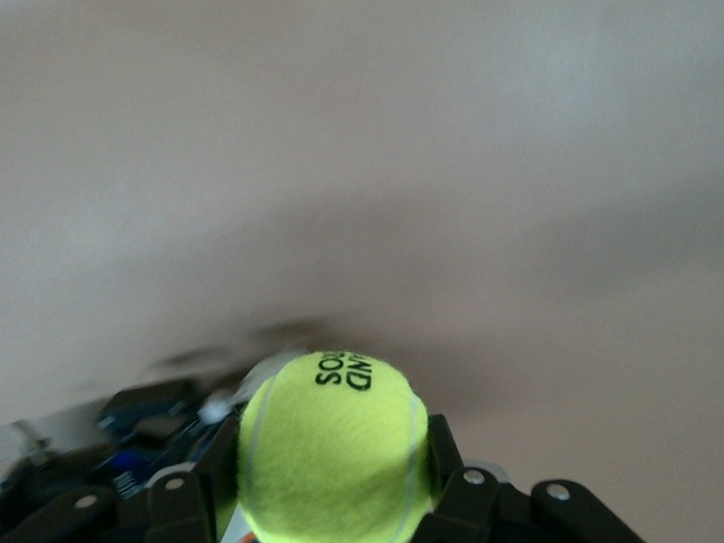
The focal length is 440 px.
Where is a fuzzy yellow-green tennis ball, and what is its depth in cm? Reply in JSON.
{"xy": [334, 447], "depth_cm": 12.4}
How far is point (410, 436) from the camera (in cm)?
13.3
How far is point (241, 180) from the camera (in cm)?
35.2
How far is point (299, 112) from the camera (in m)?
0.333
